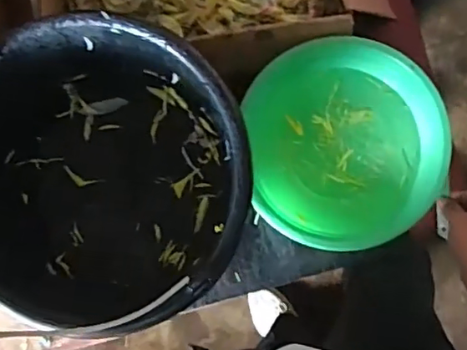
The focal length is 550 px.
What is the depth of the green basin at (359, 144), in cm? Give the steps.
Endpoints: (347, 37), (347, 252)
Physical size ~ 25.1 cm
Size in pixels = 252 - 37 = 215 px
Depth = focal length * physical size / size in pixels = 550 * 25.1 / 215 = 64.2 cm
